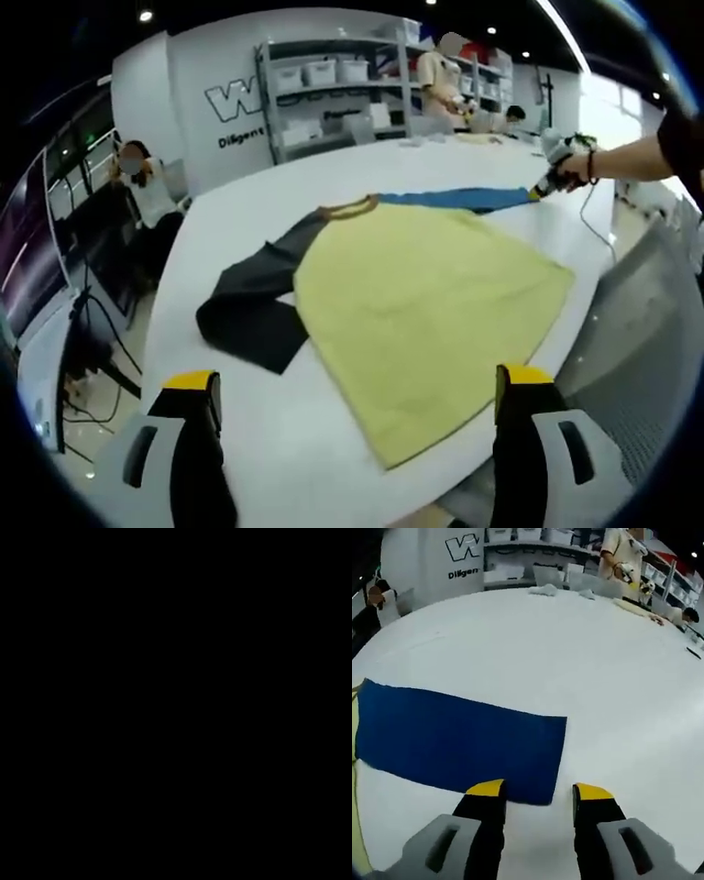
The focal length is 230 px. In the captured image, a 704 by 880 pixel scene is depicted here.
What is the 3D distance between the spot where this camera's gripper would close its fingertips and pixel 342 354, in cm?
10.8

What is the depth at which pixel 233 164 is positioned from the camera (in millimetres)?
2169

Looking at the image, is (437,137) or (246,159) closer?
(437,137)

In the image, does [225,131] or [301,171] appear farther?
[225,131]

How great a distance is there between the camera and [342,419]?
171 millimetres

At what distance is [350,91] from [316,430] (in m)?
3.23

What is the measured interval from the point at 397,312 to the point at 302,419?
6.03 inches

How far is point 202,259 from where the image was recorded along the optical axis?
406 mm

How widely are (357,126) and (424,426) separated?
88.14 inches

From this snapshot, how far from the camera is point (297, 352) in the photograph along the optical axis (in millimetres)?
232

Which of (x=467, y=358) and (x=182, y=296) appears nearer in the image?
(x=467, y=358)

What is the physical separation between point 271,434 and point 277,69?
7.901 feet

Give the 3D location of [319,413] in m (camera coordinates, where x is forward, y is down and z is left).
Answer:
(0.177, 0.133, 0.034)

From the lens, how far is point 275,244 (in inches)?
15.87

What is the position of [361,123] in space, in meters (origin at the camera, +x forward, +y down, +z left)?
(1.987, -1.365, -0.041)

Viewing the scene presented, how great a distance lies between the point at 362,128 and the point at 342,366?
2261 millimetres

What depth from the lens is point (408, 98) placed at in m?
2.12

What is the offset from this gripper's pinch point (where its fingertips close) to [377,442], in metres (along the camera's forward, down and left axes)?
(0.024, 0.094, -0.018)

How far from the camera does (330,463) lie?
0.14m

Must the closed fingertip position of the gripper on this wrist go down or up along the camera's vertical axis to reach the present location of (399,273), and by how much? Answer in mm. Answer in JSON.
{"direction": "up", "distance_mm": 38}

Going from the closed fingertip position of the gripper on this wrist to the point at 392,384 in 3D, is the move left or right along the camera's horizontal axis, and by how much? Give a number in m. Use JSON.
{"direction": "right", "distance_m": 0.034}

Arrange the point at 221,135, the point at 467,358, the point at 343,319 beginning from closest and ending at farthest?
the point at 467,358 < the point at 343,319 < the point at 221,135

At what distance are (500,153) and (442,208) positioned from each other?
873 millimetres

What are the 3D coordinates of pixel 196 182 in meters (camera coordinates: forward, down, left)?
(2.014, -0.889, 1.768)

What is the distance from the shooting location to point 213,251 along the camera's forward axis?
425mm

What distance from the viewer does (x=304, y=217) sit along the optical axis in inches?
17.84

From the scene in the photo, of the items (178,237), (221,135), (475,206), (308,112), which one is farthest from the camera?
(308,112)
